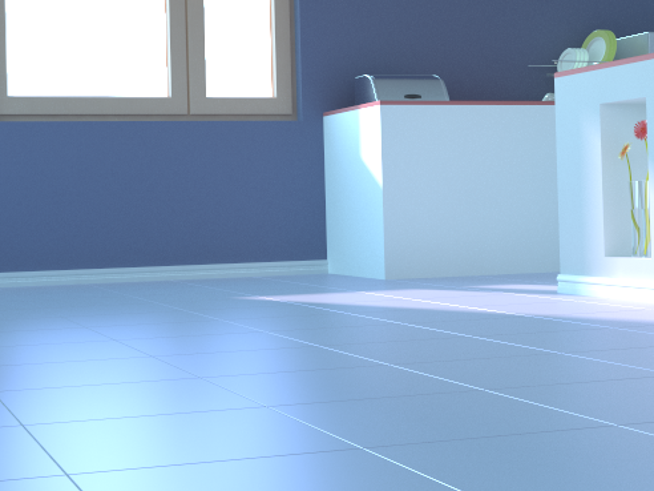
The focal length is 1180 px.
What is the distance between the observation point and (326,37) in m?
5.52

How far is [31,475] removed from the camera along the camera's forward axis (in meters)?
1.41

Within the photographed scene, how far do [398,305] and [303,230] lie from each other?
71.3 inches

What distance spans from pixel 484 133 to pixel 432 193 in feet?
1.18

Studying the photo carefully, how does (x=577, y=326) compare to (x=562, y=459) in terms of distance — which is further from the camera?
(x=577, y=326)

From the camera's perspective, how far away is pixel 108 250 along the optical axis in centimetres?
513

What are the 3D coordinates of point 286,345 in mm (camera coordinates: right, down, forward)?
(-94, 227, 2712)

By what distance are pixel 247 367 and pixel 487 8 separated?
154 inches

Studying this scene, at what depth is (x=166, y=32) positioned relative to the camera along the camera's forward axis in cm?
530

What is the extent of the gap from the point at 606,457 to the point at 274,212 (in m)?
4.00

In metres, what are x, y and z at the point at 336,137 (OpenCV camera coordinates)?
(0.04, -0.49, 5.39)

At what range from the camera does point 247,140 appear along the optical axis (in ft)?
17.7

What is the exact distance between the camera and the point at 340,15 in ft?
18.2

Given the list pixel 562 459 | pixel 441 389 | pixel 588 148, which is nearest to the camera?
pixel 562 459

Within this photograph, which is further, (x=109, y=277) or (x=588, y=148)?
(x=109, y=277)

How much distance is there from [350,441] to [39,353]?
1209 mm

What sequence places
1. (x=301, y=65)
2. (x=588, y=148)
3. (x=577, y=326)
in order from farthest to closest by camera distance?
(x=301, y=65) → (x=588, y=148) → (x=577, y=326)

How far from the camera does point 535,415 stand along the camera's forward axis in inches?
70.7

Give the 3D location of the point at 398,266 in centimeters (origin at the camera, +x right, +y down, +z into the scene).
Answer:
(29, 9, 502)

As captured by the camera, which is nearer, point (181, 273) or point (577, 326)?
point (577, 326)

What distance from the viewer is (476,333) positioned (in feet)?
9.55

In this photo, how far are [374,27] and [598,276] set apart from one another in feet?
6.94

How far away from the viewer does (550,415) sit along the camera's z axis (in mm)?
1795
